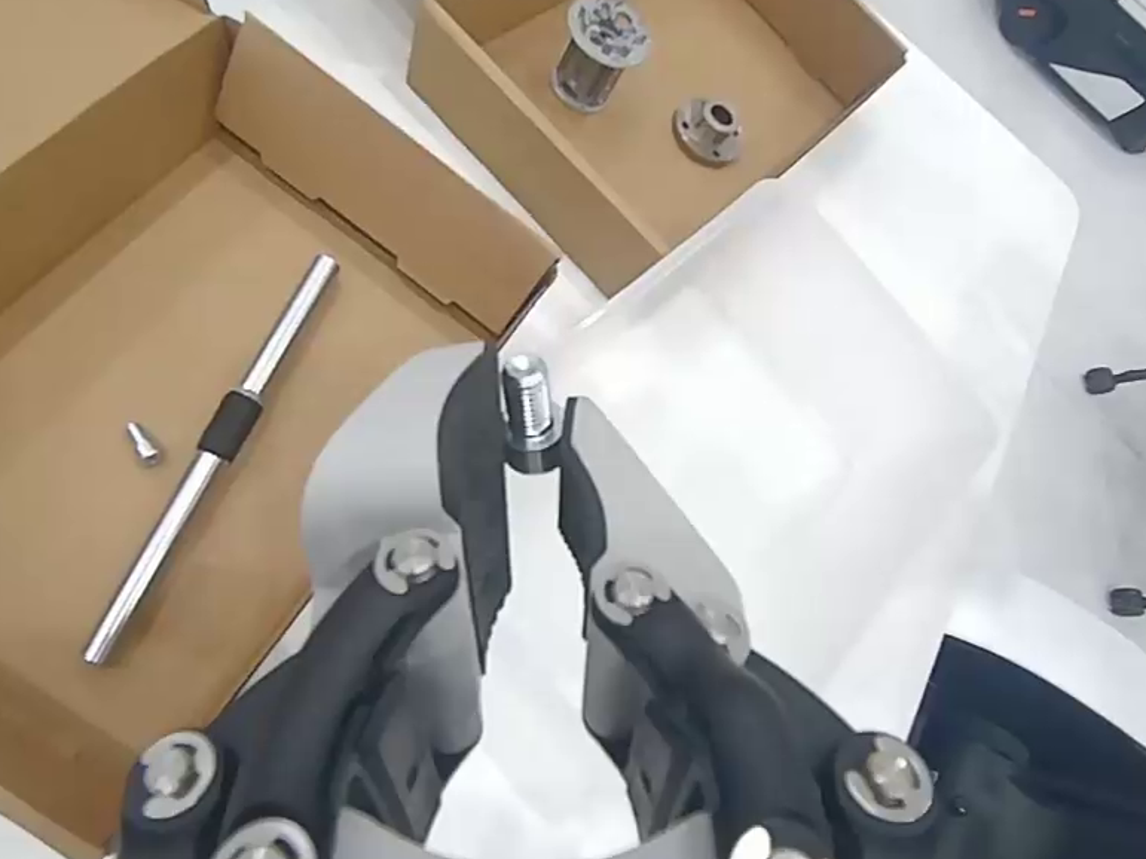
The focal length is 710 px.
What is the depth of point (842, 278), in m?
0.490
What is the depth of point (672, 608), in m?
0.092
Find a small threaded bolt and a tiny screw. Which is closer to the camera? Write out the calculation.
Small threaded bolt: pixel (528, 413), depth ≈ 13.3 cm
Tiny screw: pixel (144, 443), depth ≈ 34.1 cm
Comparison: 13.3 < 34.1
Closer: small threaded bolt
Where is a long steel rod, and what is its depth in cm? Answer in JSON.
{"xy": [202, 480], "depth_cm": 34.2}
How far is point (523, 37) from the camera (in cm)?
51.3
